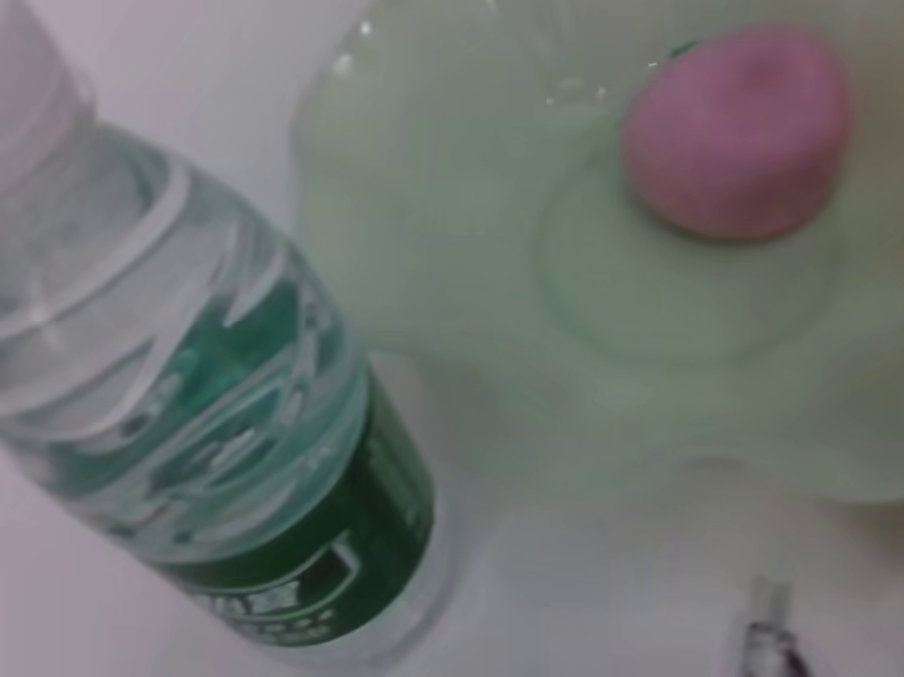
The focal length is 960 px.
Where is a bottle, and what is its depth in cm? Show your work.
Position in the image: (193, 399)
Edge pixels: (47, 490), (280, 234)
Size in pixels = sqrt((280 - 47)^2 + (490 - 234)^2) = 346 px
Actual size ≈ 5.6 cm
Distance from the camera = focal length * actual size / size in pixels = 960 * 5.6 / 346 = 15.5 cm
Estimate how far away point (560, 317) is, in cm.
28.1
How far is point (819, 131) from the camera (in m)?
0.26
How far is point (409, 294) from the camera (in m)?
0.29
